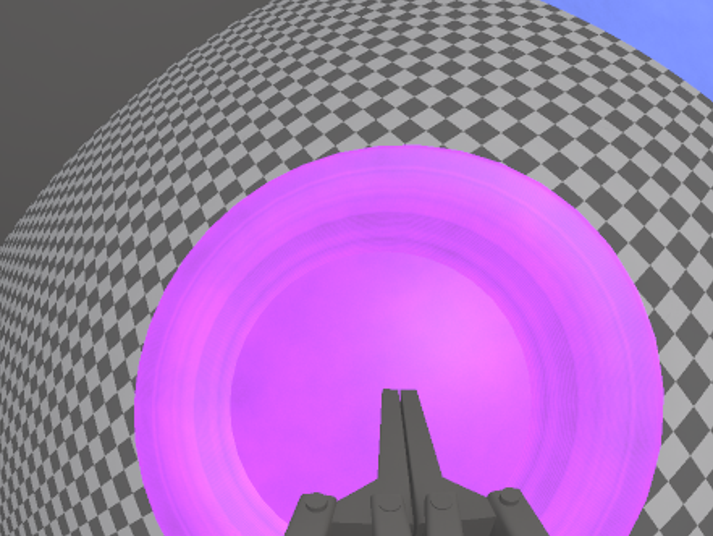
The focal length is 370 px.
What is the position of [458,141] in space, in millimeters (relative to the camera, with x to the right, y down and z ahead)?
(58, -73, 196)

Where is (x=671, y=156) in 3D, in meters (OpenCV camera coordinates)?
(0.185, -0.069, 0.154)

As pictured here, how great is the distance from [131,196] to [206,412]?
8.23 inches

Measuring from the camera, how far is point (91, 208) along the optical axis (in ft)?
0.958

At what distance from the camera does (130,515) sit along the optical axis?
0.154 metres

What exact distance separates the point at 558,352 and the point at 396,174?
110mm

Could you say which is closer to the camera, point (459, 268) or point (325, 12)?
point (459, 268)

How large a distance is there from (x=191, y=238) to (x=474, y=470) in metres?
0.208

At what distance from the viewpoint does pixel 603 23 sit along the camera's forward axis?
34.9cm

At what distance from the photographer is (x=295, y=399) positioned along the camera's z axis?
0.156 meters

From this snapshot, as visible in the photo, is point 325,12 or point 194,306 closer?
point 194,306

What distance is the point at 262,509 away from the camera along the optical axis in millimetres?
136

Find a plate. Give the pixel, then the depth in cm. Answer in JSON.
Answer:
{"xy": [395, 310], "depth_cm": 16.1}

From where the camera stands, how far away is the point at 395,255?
0.172 meters

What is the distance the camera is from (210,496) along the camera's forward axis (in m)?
0.139

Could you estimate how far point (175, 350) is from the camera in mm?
171

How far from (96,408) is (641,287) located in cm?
32.5

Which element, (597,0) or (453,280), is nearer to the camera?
(453,280)
